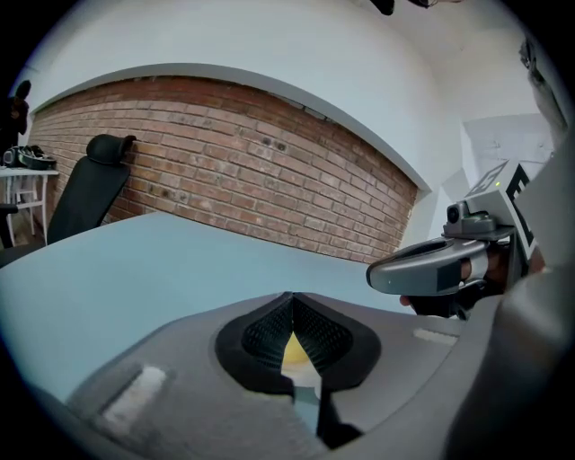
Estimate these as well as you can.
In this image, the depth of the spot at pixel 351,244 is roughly 0.762m.
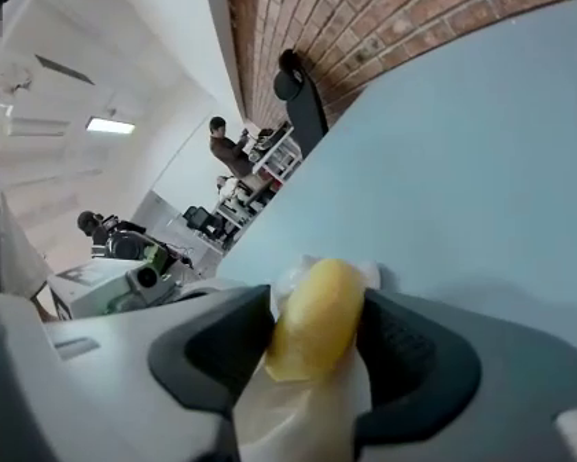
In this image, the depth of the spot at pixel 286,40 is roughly 0.642m.
